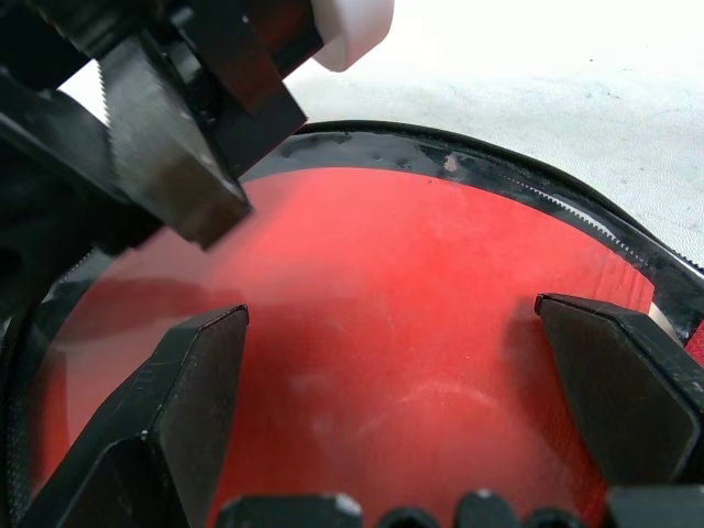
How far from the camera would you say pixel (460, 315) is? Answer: 107 millimeters, roughly.
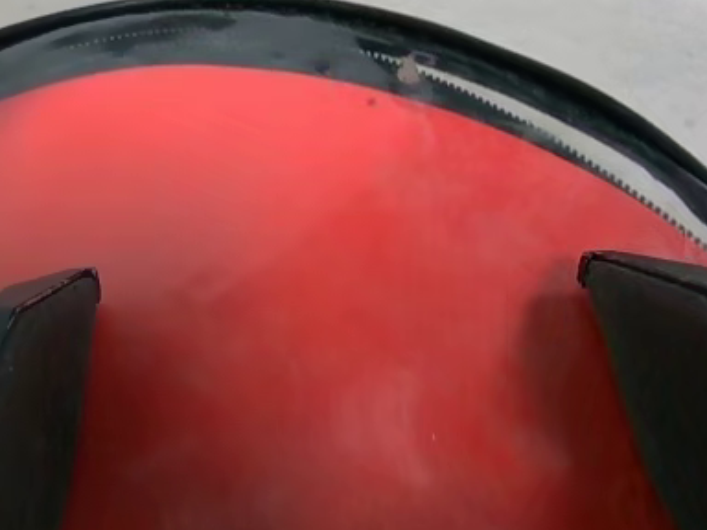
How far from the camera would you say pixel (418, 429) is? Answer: 101 millimeters, roughly.
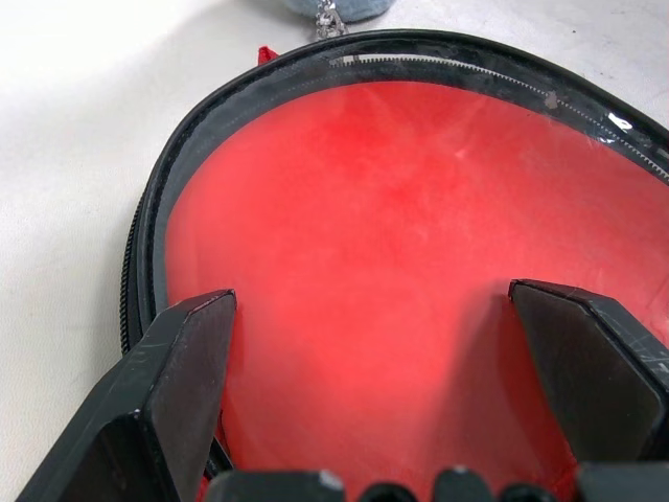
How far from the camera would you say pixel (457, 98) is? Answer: 143 millimeters, roughly.
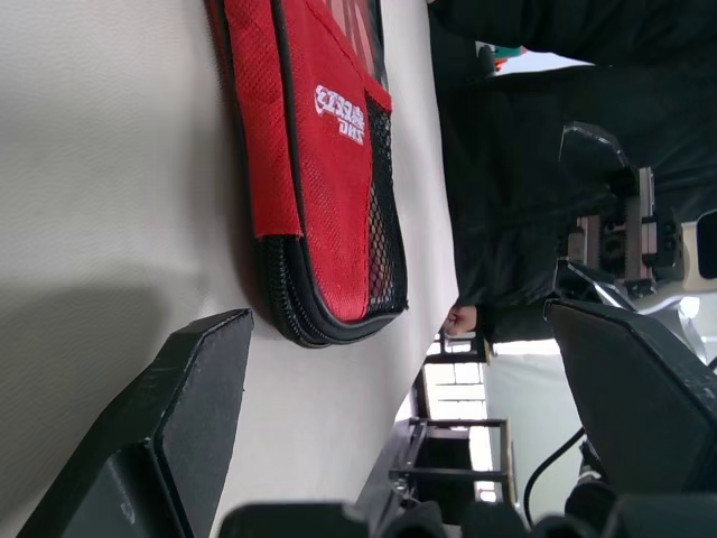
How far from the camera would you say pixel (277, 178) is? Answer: 122 millimeters, roughly.
